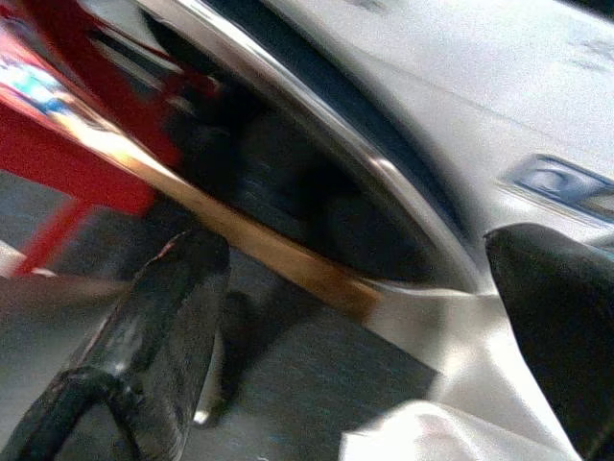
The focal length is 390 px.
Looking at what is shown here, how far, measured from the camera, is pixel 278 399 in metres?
0.61

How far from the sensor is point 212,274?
0.267ft

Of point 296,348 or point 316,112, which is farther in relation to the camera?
point 296,348

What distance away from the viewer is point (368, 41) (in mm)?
145

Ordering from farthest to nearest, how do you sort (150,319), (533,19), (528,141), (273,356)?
(273,356) → (528,141) → (533,19) → (150,319)

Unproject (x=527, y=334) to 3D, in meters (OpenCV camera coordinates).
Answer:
(0.048, 0.023, 0.084)

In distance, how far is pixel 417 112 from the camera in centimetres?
16.6

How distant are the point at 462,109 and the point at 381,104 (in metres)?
0.04

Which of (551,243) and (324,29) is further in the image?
(324,29)

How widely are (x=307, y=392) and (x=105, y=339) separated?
608 millimetres

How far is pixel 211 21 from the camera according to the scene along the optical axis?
0.515ft

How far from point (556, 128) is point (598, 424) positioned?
4.27 inches

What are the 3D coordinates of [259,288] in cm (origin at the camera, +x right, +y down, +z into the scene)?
(-8.0, 10.3, 65.0)

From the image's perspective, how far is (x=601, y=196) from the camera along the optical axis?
0.528ft

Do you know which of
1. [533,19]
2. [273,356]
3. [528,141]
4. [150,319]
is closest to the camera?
[150,319]

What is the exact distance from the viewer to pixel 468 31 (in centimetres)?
12.0

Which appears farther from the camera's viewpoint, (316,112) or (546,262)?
(316,112)

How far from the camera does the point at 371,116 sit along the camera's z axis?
0.17 metres

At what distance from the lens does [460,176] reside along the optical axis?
0.19 m

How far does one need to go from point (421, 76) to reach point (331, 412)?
58.0cm

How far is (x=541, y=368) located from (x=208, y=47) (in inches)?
6.45

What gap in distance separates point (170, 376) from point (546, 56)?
133 millimetres

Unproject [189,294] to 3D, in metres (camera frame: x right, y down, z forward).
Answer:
(-0.021, 0.012, 0.069)
